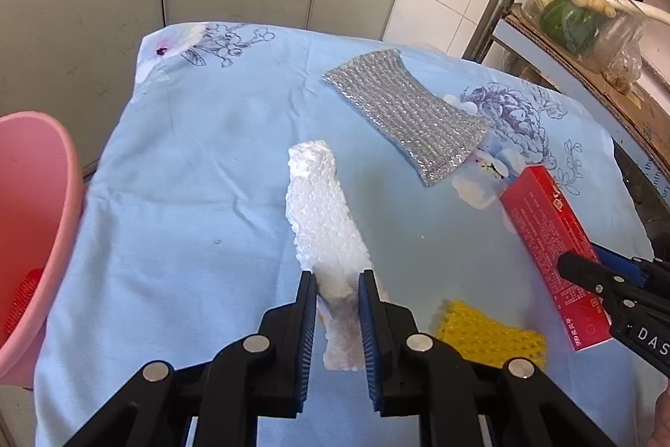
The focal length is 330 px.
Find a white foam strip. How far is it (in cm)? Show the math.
Location: (325, 204)
Edges: (300, 264), (366, 247)
Size in pixels = √((366 - 300)² + (264 - 247)²) = 68 px
Real size ≈ 2.8 cm
Depth = focal length · real size / size in pixels = 330 · 2.8 / 68 = 13.6 cm
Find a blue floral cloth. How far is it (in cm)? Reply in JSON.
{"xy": [190, 177], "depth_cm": 19.2}
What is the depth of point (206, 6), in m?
0.57
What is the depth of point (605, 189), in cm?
28.5
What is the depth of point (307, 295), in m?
0.11
